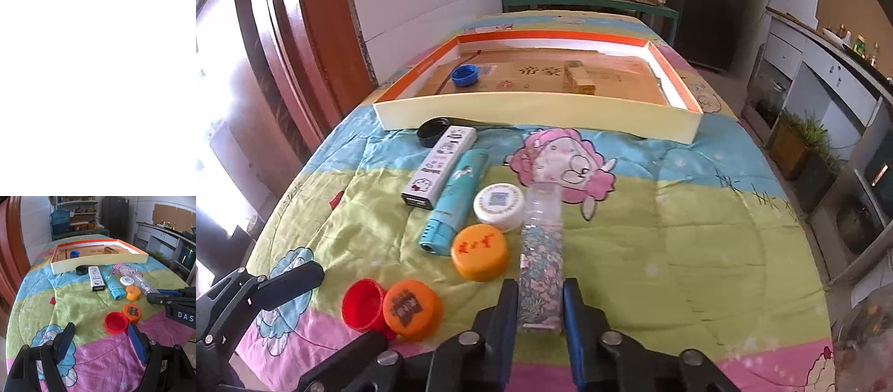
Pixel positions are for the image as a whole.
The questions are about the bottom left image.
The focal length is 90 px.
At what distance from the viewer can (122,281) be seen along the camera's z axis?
17.4 cm

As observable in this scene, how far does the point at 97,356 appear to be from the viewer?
90mm

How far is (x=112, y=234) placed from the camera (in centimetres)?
197.8

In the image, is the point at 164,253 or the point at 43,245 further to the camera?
the point at 164,253

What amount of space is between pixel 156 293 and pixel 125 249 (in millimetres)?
301

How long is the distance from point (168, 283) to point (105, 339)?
222 mm

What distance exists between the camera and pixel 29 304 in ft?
0.47

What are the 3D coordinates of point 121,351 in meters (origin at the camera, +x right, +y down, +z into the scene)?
(0.027, 0.068, 0.094)

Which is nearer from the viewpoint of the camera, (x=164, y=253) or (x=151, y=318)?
(x=151, y=318)

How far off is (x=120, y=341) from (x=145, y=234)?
1.68 metres

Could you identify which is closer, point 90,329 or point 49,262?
point 90,329

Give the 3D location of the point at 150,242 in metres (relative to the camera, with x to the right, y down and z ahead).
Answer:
(0.828, -0.851, 1.167)

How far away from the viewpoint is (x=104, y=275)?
19.4 cm

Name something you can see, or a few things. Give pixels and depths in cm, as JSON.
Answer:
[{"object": "red cap", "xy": [116, 323], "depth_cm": 11.9}]

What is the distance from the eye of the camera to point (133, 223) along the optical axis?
5.745 ft

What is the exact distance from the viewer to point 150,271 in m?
0.24

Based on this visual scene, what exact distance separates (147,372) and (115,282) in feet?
0.50

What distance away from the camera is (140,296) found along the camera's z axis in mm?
161
